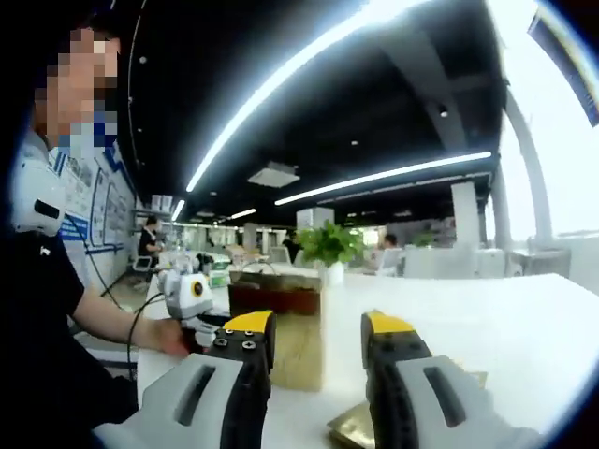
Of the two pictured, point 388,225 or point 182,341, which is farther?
point 388,225

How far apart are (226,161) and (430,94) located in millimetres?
3982

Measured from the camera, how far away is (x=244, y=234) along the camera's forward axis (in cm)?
536.5

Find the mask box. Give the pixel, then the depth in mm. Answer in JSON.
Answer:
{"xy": [292, 346], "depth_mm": 213}

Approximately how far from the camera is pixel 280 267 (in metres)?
1.565

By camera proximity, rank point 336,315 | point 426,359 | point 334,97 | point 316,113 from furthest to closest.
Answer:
point 316,113 → point 334,97 → point 336,315 → point 426,359

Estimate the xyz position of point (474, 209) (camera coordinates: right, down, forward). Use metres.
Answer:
(4.509, -0.430, 4.275)

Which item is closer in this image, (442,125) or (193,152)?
(442,125)

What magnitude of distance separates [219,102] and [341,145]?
2.242m

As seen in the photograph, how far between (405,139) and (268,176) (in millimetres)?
2987

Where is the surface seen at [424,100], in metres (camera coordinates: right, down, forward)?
(1.540, -1.747, 2.092)

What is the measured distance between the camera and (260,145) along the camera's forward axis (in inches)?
134.07

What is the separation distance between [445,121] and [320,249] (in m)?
3.102

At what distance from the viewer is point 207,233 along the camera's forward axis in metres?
5.364

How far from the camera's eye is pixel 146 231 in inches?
112.80

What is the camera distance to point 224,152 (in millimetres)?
3548

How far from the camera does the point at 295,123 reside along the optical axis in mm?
2840

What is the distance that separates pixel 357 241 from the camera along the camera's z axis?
39.52 inches
